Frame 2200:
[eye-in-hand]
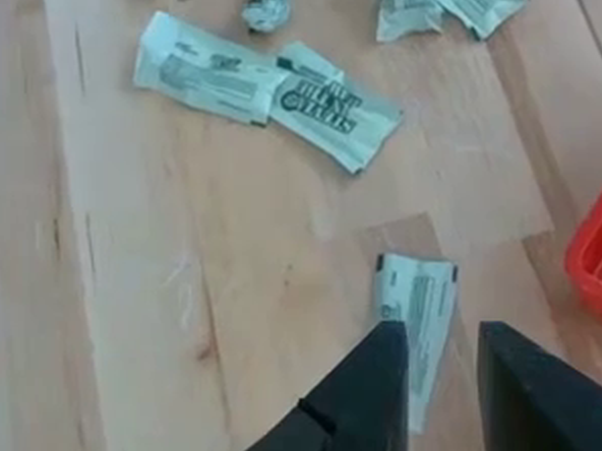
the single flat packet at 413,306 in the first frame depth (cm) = 23.5
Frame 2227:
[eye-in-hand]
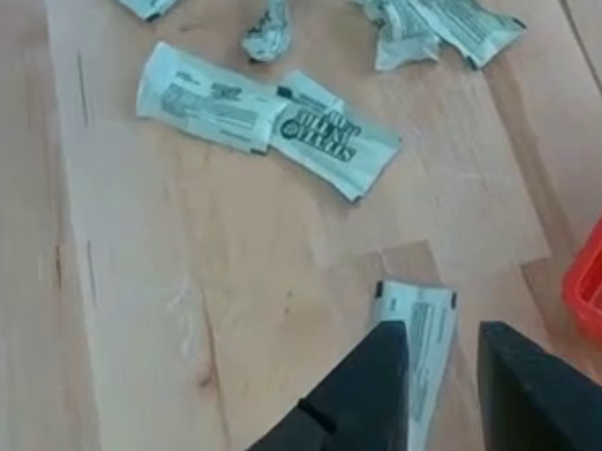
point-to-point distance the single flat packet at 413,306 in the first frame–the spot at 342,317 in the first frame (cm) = 2.6
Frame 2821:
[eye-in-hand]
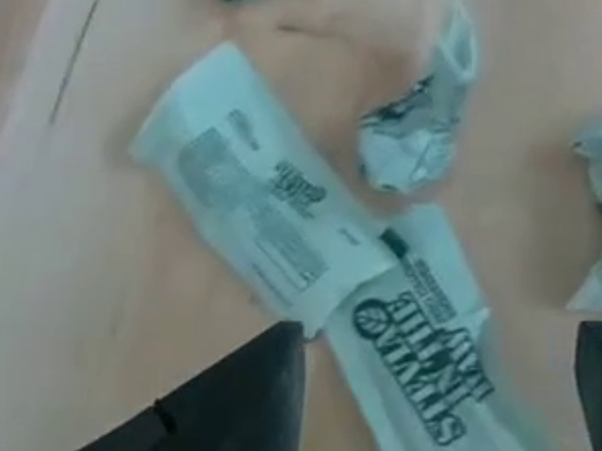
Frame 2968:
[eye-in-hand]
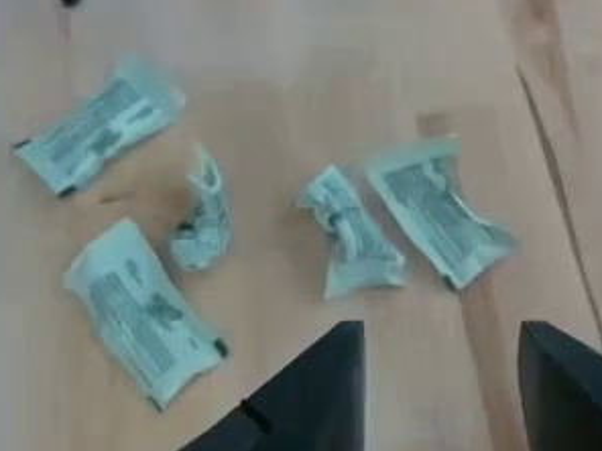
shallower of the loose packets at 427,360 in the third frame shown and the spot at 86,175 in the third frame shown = loose packets at 427,360 in the third frame shown
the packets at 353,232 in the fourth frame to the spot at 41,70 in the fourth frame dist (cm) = 14.6
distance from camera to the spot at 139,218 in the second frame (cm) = 27.3
